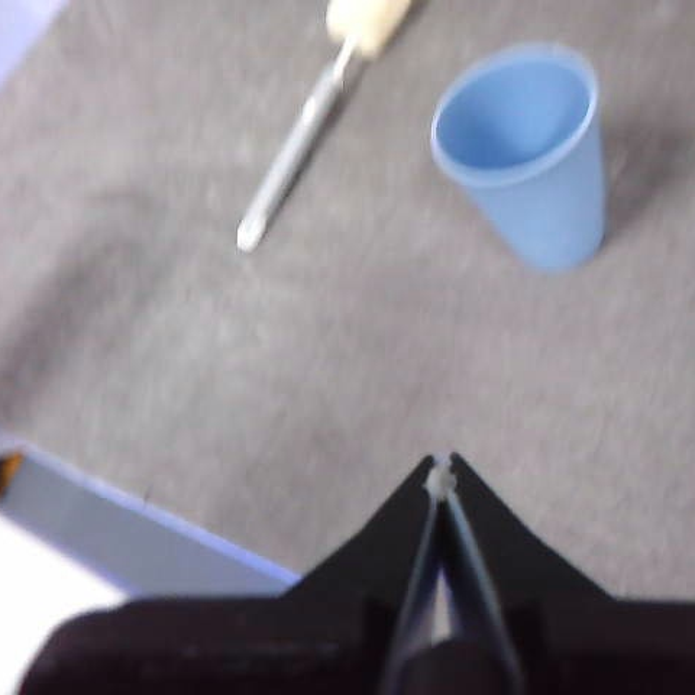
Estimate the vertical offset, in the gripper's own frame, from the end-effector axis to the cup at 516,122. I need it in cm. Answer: The up/down offset of the cup at 516,122 from the tool axis, in the tool frame, is 6 cm up.
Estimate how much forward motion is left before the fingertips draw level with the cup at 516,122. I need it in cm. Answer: Depth-wise, along the approach, the cup at 516,122 lies in front of the fingers by 27 cm.
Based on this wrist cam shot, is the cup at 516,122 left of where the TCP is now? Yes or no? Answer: No.
